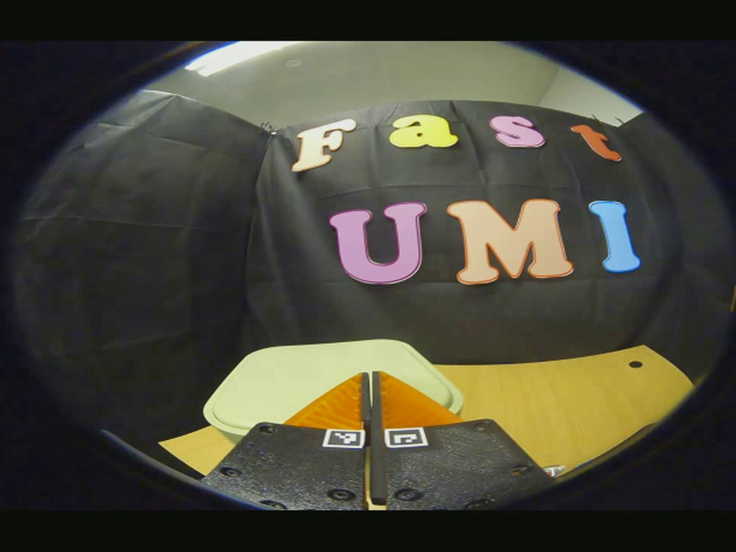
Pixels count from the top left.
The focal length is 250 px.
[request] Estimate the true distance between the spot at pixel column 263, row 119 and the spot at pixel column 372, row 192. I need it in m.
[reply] The distance is about 1.004 m.
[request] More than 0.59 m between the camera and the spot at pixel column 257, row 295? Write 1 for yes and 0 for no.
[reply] 1
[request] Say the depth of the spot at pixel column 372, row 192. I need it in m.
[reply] Its depth is about 0.736 m.
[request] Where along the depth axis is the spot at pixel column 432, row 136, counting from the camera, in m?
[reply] 0.696 m.
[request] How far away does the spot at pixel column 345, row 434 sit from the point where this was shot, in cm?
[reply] Estimated at 7.0 cm.
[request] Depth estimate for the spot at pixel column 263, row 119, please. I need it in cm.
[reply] I'd estimate 103.0 cm.
